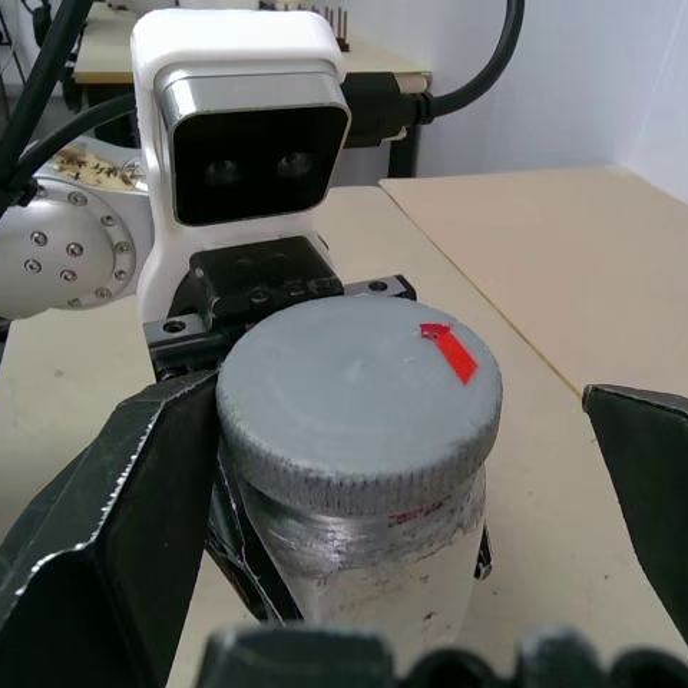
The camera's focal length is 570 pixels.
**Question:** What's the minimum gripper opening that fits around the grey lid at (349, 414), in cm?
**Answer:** 4.4

